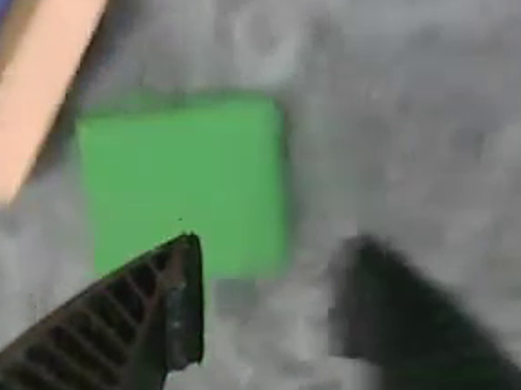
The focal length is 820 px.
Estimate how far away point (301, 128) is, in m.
0.156
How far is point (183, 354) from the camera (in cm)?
11.7
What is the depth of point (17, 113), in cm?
14.4
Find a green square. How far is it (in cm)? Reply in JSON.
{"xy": [186, 181], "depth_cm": 14.9}
